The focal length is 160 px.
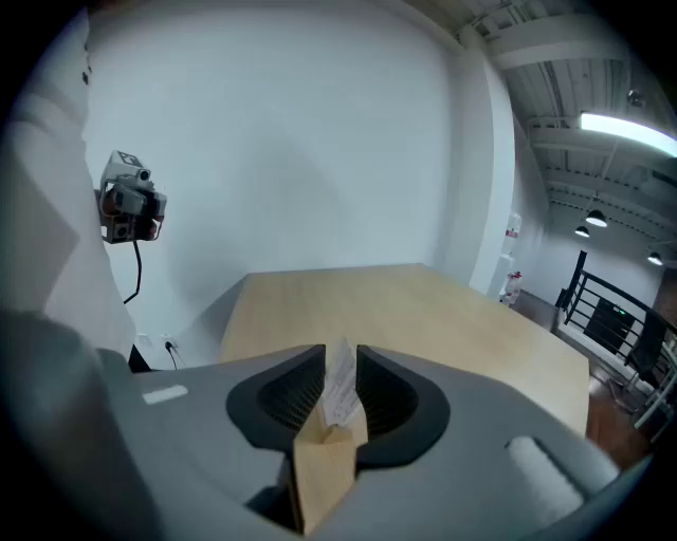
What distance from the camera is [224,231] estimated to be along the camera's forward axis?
21.87 inches

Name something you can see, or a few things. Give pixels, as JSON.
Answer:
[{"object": "card", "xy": [342, 381]}, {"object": "holder", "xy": [324, 469]}]

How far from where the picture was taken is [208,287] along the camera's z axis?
0.599 meters

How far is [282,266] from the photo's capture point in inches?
27.11

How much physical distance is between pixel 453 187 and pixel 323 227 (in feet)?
3.011

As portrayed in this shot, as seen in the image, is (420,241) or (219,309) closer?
(219,309)

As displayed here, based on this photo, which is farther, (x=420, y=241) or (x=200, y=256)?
(x=420, y=241)

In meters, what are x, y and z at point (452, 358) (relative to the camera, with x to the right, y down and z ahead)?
(0.260, 0.209, 0.297)

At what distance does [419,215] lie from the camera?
843 millimetres

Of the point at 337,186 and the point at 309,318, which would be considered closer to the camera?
the point at 309,318

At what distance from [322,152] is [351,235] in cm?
38.7

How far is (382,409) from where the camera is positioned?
7.4 cm

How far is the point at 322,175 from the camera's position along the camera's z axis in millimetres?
611

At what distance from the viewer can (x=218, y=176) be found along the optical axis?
477 millimetres

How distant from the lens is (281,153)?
0.528 m

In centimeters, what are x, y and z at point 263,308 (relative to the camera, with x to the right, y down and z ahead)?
(-22.8, 11.8, 44.6)

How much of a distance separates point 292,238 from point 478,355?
74.6 cm

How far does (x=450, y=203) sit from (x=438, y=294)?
2.301 feet
